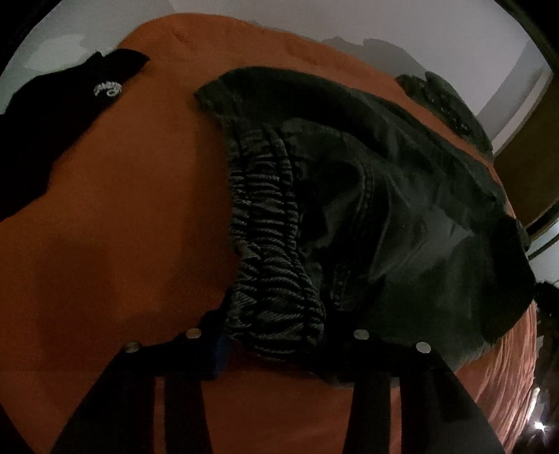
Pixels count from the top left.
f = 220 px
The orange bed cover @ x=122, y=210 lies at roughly 14.8 cm from the camera.
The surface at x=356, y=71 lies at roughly 46.2 cm from the camera.
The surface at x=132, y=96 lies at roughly 22.0 cm from the camera.
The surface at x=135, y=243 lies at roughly 13.9 cm from the camera.
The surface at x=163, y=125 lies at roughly 20.1 cm from the camera.
